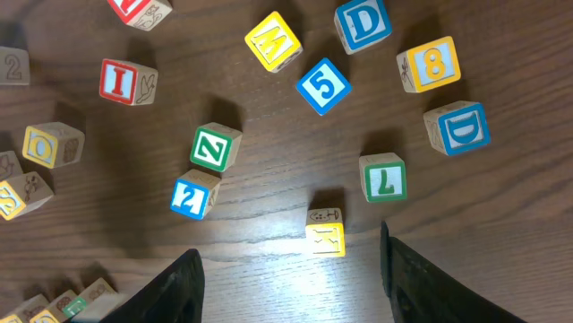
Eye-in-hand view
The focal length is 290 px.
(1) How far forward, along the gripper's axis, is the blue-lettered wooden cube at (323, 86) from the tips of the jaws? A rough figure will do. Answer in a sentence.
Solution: Counting only the direction the gripper points, the blue-lettered wooden cube at (323, 86) is ahead of the jaw tips by 138 millimetres.
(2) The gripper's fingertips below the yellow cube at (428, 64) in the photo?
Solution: Yes.
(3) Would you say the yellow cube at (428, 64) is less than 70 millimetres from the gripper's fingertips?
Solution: No.
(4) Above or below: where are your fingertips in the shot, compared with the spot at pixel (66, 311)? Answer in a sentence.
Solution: In the shot, the fingertips are above the spot at pixel (66, 311).
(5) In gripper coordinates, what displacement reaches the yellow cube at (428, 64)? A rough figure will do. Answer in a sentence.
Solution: The TCP reaches the yellow cube at (428, 64) after a tool-frame translation of 96 millimetres right, 49 millimetres up and 132 millimetres forward.
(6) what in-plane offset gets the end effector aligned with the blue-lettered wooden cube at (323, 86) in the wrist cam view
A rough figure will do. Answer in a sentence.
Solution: The lateral and vertical move bringing the gripper in line with the blue-lettered wooden cube at (323, 86) is 27 millimetres right and 33 millimetres up.
